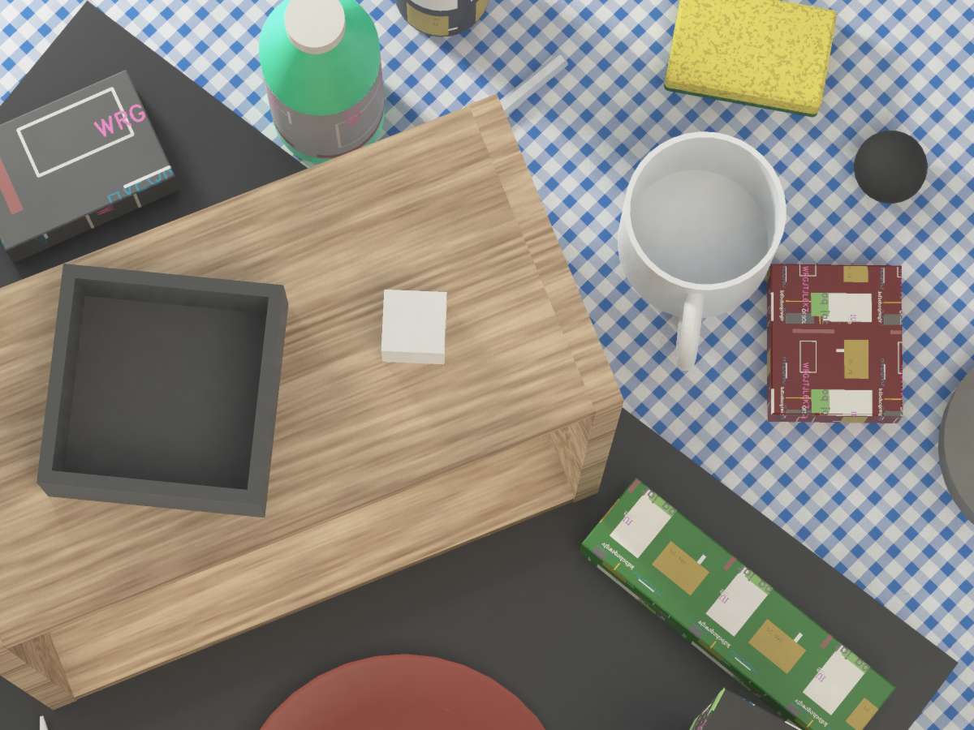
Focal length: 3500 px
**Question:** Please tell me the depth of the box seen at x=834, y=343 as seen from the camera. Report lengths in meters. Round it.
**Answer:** About 1.9 meters.

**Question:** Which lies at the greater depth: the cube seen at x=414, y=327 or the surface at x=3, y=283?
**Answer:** The surface at x=3, y=283.

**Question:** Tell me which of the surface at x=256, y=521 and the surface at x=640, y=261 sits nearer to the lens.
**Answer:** The surface at x=256, y=521.

